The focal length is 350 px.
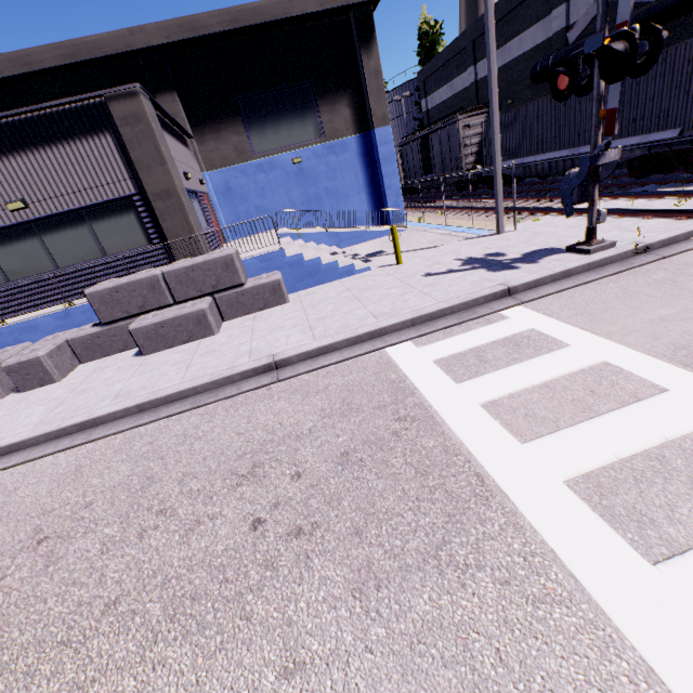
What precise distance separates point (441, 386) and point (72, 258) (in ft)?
40.2

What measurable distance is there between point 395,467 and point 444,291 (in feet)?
16.5

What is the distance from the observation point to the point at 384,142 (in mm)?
18719

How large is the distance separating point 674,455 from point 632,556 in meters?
1.24

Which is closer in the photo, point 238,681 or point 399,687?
point 399,687

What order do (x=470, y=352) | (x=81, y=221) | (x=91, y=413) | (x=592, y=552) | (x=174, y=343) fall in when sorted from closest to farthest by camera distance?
(x=592, y=552) < (x=470, y=352) < (x=91, y=413) < (x=174, y=343) < (x=81, y=221)

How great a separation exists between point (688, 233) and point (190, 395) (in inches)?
435

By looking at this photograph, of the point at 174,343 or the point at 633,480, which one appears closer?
the point at 633,480

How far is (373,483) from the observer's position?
12.3ft

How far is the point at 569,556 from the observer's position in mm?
2662

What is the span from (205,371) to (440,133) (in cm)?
2588

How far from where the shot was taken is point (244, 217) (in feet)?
62.5

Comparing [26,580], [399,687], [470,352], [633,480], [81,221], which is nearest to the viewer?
[399,687]

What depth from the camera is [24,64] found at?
1432cm

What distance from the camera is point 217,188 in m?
18.3

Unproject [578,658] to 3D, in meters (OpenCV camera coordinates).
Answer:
(1.43, 1.93, 2.14)

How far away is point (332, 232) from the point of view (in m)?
17.0

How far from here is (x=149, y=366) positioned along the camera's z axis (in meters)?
8.06

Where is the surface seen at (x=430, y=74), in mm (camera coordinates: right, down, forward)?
(7864, -25518, 32469)

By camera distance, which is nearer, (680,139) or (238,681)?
(238,681)

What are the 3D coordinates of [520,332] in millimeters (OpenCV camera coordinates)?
(2960, -231, 5902)

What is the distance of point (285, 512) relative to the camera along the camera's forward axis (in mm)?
3680

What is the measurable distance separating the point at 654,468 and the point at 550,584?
157 cm
